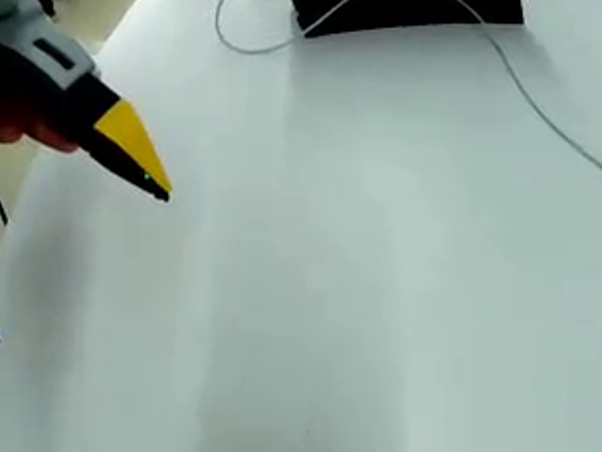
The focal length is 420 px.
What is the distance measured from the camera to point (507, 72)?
0.30 metres

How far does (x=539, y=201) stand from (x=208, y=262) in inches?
7.88

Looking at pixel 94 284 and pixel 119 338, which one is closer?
pixel 119 338

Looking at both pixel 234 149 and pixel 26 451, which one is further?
pixel 234 149

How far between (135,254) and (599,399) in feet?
0.88

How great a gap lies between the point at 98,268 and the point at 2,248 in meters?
0.10

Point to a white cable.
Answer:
[595, 159]

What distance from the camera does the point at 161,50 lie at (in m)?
0.37

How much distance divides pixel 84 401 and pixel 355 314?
0.15 meters

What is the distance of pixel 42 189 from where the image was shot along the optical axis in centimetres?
27.7

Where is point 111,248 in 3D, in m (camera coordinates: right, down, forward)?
(-0.115, 0.011, 0.236)

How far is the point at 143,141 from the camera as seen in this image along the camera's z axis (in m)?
0.17

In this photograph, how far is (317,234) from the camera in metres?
0.23

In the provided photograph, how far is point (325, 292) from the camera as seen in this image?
20.7 cm

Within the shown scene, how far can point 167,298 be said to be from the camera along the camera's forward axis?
21.4 cm

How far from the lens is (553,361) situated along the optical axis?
0.17 meters

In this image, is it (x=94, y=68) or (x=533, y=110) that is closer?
(x=94, y=68)

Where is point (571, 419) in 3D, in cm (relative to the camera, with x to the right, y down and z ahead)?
(13.2, 8.9, 15.5)
